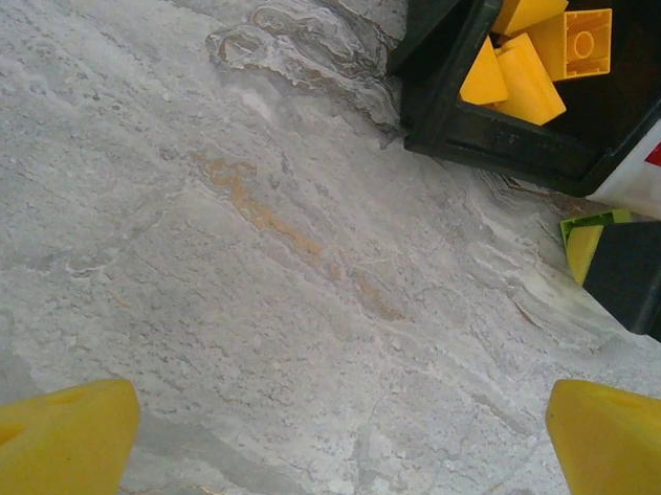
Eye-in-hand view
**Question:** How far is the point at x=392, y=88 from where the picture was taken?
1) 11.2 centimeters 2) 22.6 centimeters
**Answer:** 2

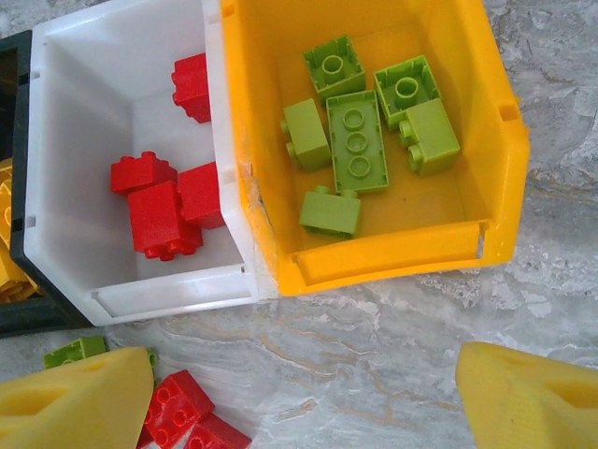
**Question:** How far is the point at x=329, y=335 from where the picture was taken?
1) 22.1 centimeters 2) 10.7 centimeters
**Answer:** 1

